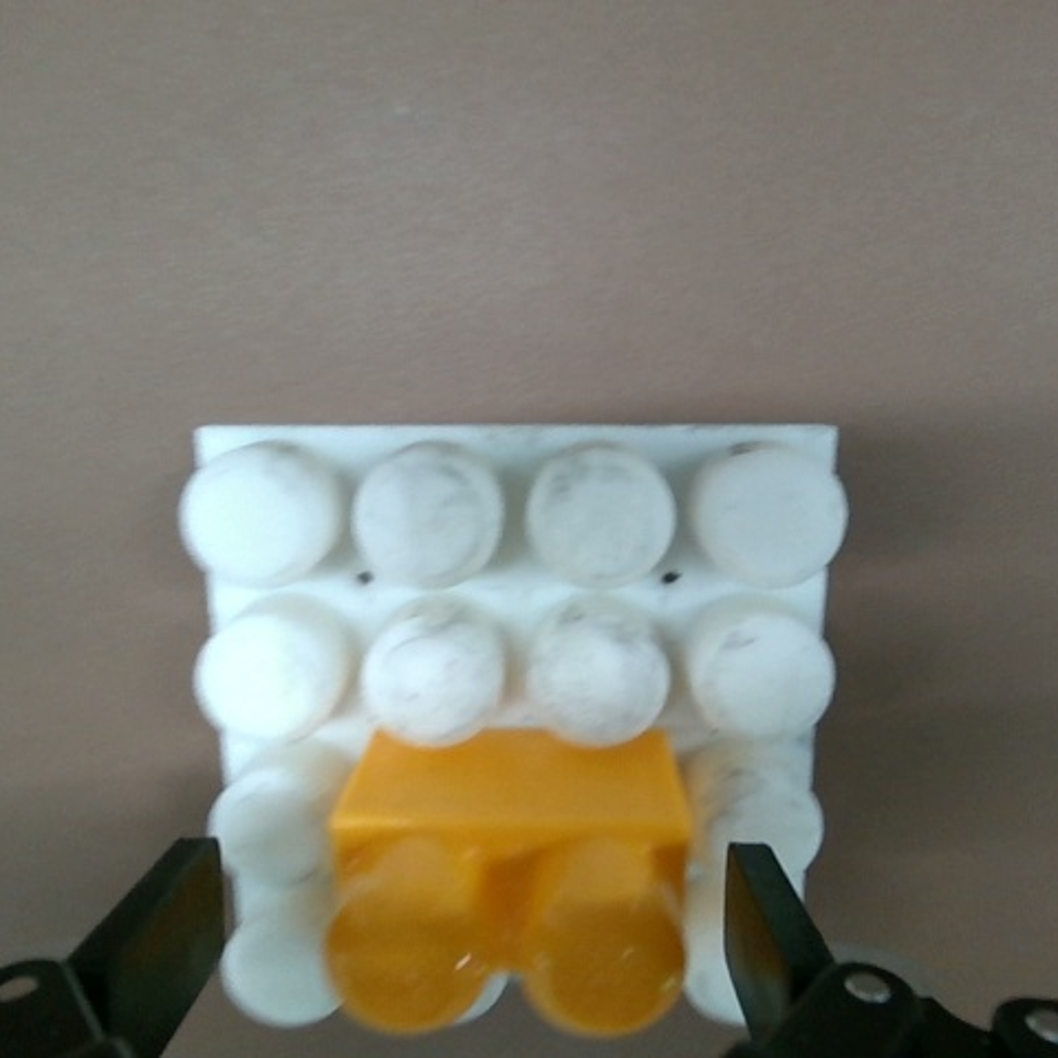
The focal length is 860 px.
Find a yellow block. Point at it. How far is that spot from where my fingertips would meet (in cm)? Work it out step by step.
Where the fingertips would meet: at (477, 861), depth ≈ 16.4 cm
Yellow block: at (521, 854), depth ≈ 14.4 cm
Ahead = object depth - fingertip depth = 14.4 - 16.4 = -2.0 cm
Right of the fingertips ≈ 0.9 cm
Down from the fingertips ≈ -0.9 cm
Total distance = √(ahead² + right² + down²) = √((-2.0)² + 0.9² + (-0.9)²) = 2.4 cm
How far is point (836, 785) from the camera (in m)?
0.196
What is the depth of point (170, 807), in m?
0.200
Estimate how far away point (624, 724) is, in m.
0.166
